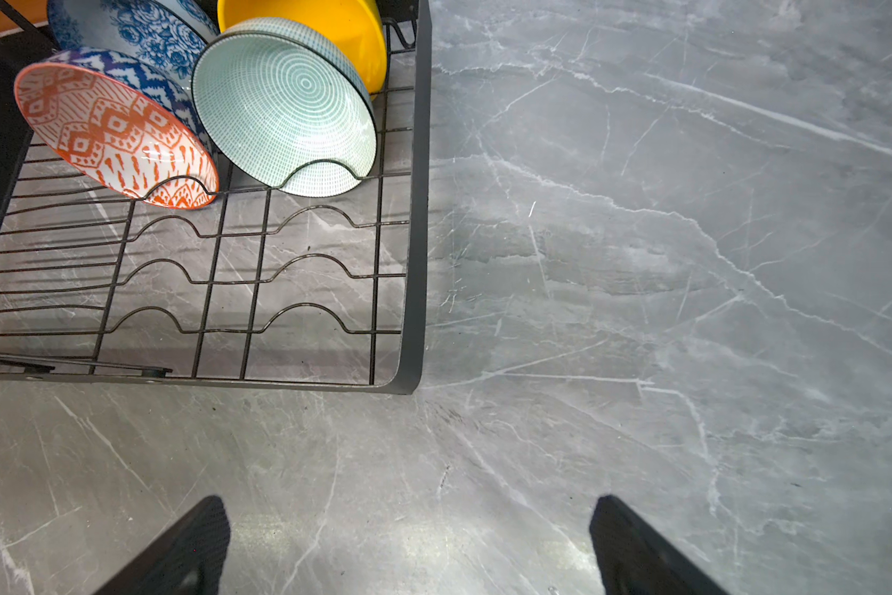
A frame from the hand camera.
Input: How far do I need to slide sideways to line up with the dish rack at (73, 283)? (in cm) Use a full sentence.
Output: Centering the tool tip on the dish rack at (73, 283) calls for a sideways translation of 30.5 cm left.
Input: By how much, and which way, is the plain yellow bowl at (347, 21) off to the side of the gripper? (in cm) Use a full sentence.
Output: To line the gripper up with the plain yellow bowl at (347, 21), it needs to move 4.1 cm left.
Input: how far up or down should you move the gripper, in its own frame, to line up on the pale green bowl at (280, 94)? (in cm) Use a full sentence.
Output: Seen from the wrist camera, the pale green bowl at (280, 94) sits off the gripper axis vertically, at 10.0 cm up.
Input: For alignment with the pale green bowl at (280, 94), is a rightward move of the end effector required? Write 1 for yes and 0 for no.
Output: 0
